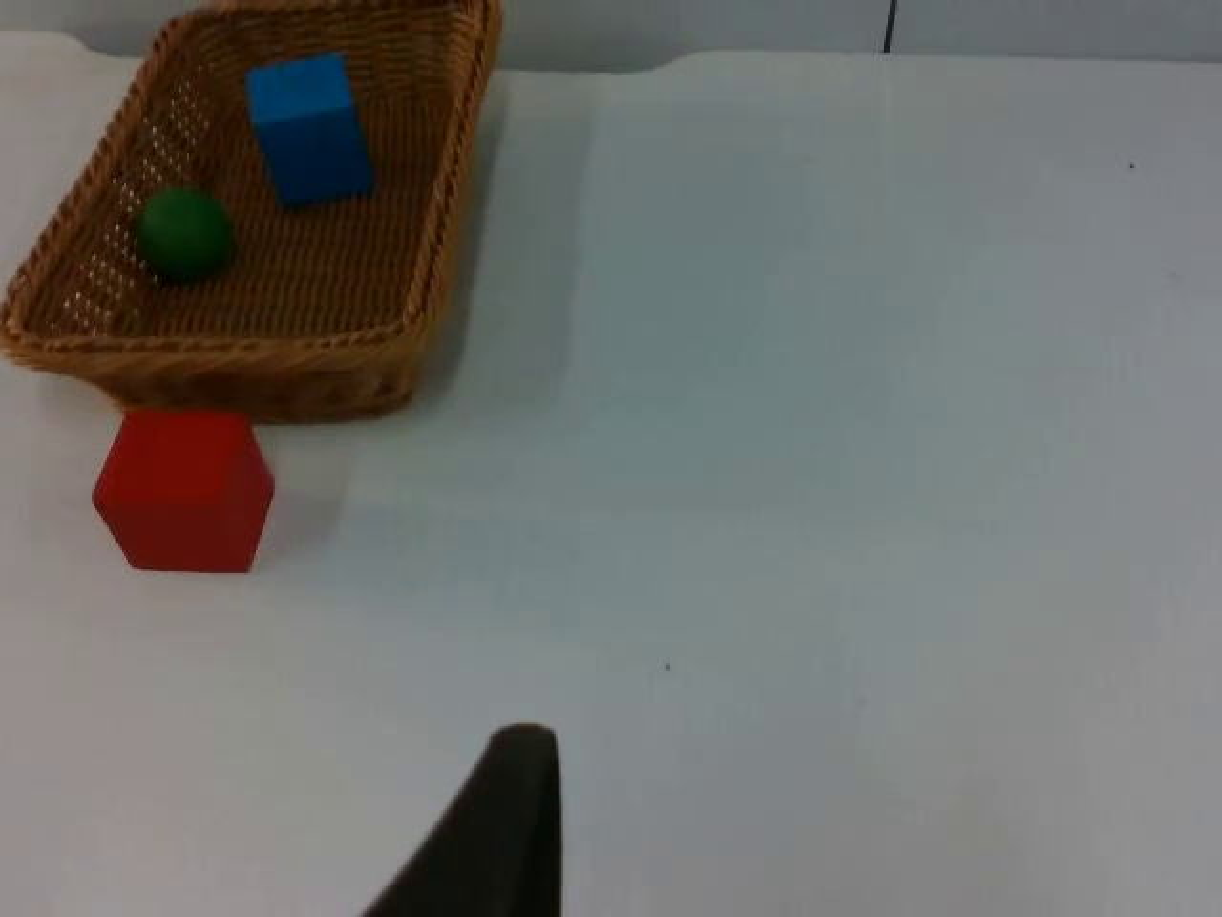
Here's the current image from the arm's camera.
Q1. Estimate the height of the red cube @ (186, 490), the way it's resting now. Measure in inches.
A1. approx. 1.9 inches

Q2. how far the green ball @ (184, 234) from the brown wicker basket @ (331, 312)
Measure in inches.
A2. approx. 3.0 inches

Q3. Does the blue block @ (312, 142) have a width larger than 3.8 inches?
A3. no

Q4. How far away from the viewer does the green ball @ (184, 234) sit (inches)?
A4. approx. 21.9 inches

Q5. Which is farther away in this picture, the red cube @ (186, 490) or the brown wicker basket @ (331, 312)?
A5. the brown wicker basket

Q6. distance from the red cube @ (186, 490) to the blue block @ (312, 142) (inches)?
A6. approx. 8.8 inches

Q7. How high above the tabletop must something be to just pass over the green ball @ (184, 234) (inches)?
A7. approx. 2.0 inches

